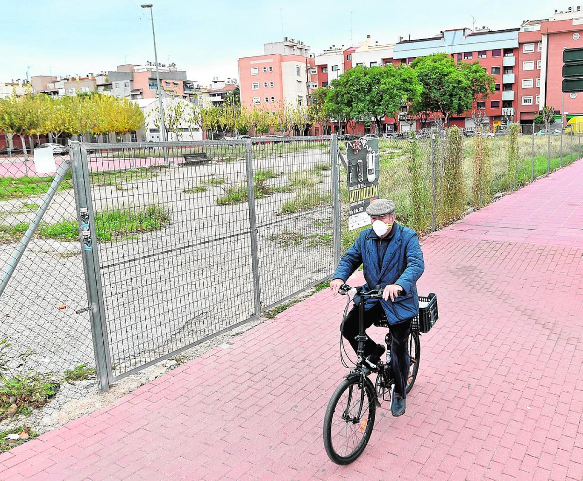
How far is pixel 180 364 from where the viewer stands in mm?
5227

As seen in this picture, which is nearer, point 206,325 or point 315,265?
point 206,325

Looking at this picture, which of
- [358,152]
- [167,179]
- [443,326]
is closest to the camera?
[167,179]

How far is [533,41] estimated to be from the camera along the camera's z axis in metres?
75.4

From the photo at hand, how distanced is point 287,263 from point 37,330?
3.51 m

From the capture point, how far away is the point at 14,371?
5.12 meters

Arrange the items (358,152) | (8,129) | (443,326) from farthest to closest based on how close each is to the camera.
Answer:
1. (8,129)
2. (358,152)
3. (443,326)

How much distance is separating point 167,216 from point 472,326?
145 inches

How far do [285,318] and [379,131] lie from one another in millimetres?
69924

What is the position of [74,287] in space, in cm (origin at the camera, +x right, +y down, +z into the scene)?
(-357, 77, 855)

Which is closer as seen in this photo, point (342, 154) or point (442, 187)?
point (342, 154)

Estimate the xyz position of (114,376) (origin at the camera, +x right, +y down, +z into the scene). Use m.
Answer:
(-1.63, 1.25, 4.79)

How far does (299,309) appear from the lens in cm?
679

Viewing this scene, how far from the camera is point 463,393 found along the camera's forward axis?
4.53 meters

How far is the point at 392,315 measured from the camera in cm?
364

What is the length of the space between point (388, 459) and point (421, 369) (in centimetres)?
151

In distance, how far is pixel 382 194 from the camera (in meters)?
10.2

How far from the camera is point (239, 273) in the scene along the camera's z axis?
8734 millimetres

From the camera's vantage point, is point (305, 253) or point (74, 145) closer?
point (74, 145)

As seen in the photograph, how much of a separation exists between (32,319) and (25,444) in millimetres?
3316

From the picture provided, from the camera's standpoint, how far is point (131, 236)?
4.93m

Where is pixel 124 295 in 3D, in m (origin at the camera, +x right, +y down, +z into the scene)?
(-2.40, 0.79, 7.47)

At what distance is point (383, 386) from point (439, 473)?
27.5 inches
